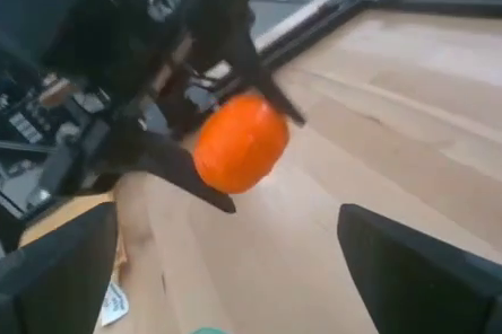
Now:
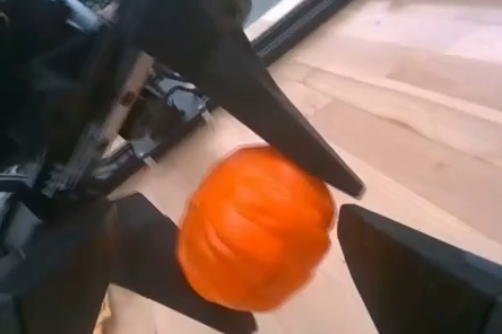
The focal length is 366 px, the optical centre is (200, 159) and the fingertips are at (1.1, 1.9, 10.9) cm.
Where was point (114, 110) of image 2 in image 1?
[164, 69]
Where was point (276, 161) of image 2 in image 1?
[259, 103]
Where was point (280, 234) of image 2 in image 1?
[257, 143]
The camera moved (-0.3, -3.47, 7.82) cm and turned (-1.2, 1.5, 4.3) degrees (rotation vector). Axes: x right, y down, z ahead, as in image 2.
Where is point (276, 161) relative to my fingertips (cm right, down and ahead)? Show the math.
Match in image 1: (259, 103)
Lens distortion: small
Corrected for the turn = (259, 103) rotated by (1.2, -1.5, -4.3) degrees = (245, 91)
Shift in y = 91 - 161 = -70 px
Pixels from centre = 91 - 159 = -68 px
Depth = (focal length * move down - pixels from centre * move ahead) / shift = (366 * (-3.47) - (-68) * 7.82) / (-70) = (-1270.02 - (-531.76)) / (-70) = -738.26 / (-70) = 10.5 cm
Right of the camera = (x - centre x) * depth / focal length = (276 - 200) * 10.5 / 366 = 2.2 cm
Down from the camera = (y - centre y) * depth / focal length = (161 - 159) * 10.5 / 366 = 0.1 cm
From the fingertips = (right, down, depth) - fingertips = (2.2, 0.1, 10.5) - (1.1, 1.9, 10.9) = (1.1, -1.8, -0.4) cm
Between the fingers? no
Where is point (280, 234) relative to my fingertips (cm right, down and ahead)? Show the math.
Match in image 1: (257, 143)
Lens distortion: small
Corrected for the turn = (257, 143) rotated by (1.2, -1.5, -4.3) degrees = (246, 132)
Shift in y = 132 - 234 = -102 px
Pixels from centre = 132 - 159 = -27 px
Depth = (focal length * move down - pixels from centre * move ahead) / shift = (366 * (-3.47) - (-27) * 7.82) / (-102) = (-1270.02 - (-211.14)) / (-102) = -1058.88 / (-102) = 10.4 cm
Right of the camera = (x - centre x) * depth / focal length = (280 - 200) * 10.4 / 366 = 2.3 cm
Down from the camera = (y - centre y) * depth / focal length = (234 - 159) * 10.4 / 366 = 2.1 cm
From the fingertips = (right, down, depth) - fingertips = (2.3, 2.1, 10.4) - (1.1, 1.9, 10.9) = (1.2, 0.2, -0.5) cm
Between the fingers? yes
